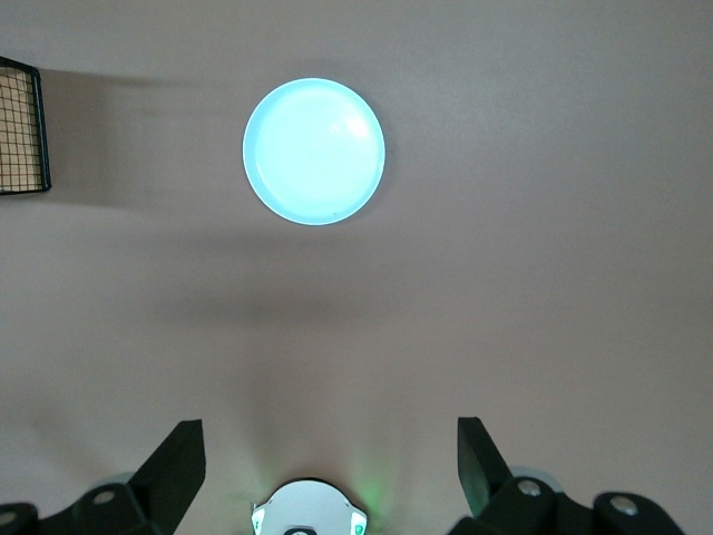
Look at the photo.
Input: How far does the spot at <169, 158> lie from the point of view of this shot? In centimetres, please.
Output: 57.8 centimeters
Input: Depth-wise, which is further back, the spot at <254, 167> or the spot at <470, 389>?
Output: The spot at <470, 389>
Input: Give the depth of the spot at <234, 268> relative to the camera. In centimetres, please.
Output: 61.3 centimeters
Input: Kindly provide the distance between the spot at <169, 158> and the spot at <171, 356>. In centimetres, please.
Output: 29.1 centimeters
